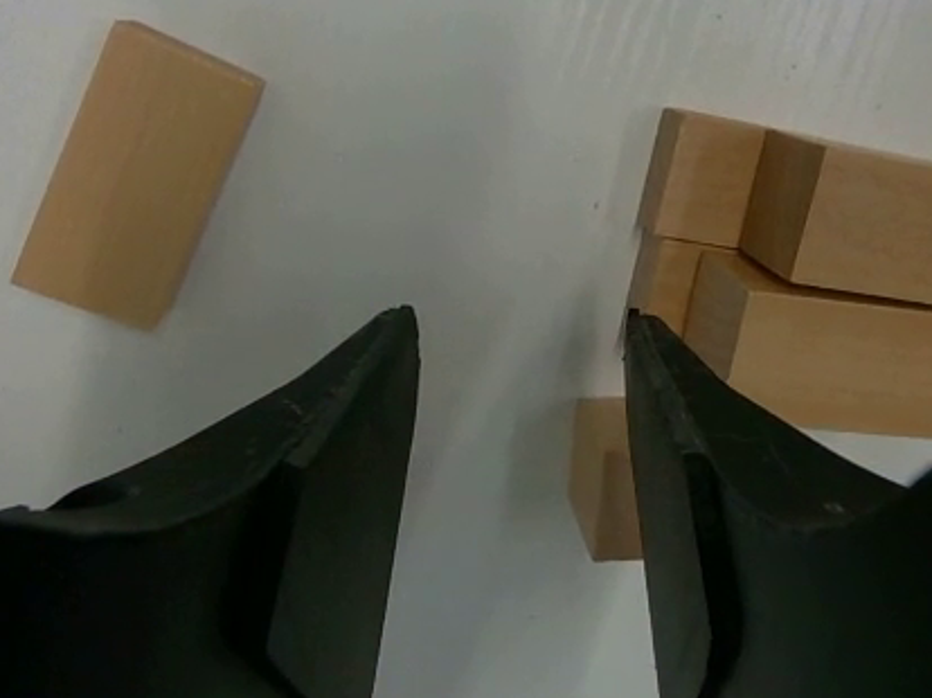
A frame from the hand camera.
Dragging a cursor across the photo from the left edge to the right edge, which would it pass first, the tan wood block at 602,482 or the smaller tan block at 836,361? The tan wood block.
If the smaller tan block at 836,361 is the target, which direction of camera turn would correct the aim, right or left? Right.
